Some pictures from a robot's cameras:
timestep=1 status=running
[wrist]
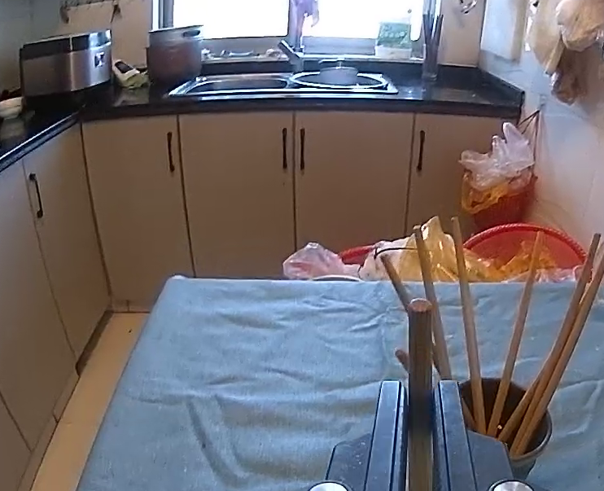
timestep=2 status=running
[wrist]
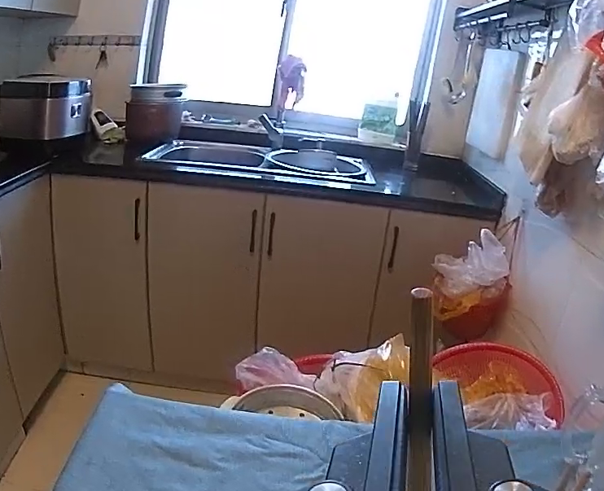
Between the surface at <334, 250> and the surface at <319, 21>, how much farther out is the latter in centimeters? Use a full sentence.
From the camera, the surface at <319, 21> is more distant than the surface at <334, 250> by 37cm.
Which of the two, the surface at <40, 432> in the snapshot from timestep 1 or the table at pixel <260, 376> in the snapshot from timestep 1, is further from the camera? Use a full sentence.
Between the surface at <40, 432> in the snapshot from timestep 1 and the table at pixel <260, 376> in the snapshot from timestep 1, the object deeper in the scene is the surface at <40, 432> in the snapshot from timestep 1.
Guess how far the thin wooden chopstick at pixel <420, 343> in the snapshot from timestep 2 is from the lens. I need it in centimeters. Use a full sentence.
Seen from the camera, the thin wooden chopstick at pixel <420, 343> in the snapshot from timestep 2 lies at a depth of 11cm.
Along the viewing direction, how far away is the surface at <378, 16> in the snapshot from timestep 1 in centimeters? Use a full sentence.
The scene depth at the surface at <378, 16> in the snapshot from timestep 1 is 191cm.
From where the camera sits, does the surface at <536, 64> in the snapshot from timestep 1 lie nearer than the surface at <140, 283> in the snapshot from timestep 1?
yes
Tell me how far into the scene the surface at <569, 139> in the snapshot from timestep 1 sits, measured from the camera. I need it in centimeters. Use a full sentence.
The surface at <569, 139> in the snapshot from timestep 1 lies at roughly 110cm from the camera.
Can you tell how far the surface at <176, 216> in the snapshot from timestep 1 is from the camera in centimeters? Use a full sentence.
In camera coordinates, the surface at <176, 216> in the snapshot from timestep 1 has a depth of 166cm.
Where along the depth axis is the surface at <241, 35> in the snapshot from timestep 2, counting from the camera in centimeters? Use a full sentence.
From the look of it, the surface at <241, 35> in the snapshot from timestep 2 is 193cm from the camera.
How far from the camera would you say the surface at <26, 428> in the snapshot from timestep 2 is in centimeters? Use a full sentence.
The distance between the lens and the surface at <26, 428> in the snapshot from timestep 2 is 141cm.
